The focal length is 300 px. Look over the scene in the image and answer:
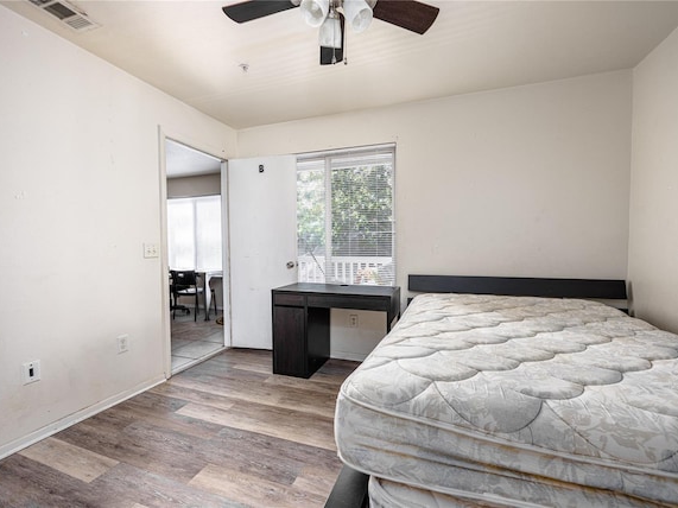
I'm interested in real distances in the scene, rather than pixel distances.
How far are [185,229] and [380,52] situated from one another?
4.80m

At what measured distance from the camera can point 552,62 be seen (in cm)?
209

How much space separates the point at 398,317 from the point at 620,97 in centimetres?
243

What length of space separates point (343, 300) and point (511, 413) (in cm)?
178

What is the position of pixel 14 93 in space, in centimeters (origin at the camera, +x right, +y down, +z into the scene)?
(-178, -88, 168)

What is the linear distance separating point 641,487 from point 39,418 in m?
2.67

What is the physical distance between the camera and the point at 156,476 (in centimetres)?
146

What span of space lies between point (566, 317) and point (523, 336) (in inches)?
23.3

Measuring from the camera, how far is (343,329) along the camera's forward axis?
2.99m

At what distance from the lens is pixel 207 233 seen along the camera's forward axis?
5408 millimetres

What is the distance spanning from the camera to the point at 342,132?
295cm

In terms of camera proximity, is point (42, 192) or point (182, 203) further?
point (182, 203)

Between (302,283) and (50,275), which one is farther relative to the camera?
(302,283)

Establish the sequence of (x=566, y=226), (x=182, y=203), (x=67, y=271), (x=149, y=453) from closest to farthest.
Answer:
(x=149, y=453), (x=67, y=271), (x=566, y=226), (x=182, y=203)

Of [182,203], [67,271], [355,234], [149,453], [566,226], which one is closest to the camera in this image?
[149,453]

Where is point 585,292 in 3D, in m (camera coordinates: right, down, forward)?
(1.89, 0.30, 2.26)

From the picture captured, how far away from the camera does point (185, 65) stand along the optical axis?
85.3 inches

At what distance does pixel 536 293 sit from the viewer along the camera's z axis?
2365mm

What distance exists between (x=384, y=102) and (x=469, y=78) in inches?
28.9

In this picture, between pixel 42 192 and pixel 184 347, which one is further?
pixel 184 347

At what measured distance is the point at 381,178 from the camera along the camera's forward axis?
292cm

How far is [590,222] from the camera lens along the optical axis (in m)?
2.29

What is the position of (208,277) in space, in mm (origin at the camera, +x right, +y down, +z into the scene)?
(-2145, 382, 4983)
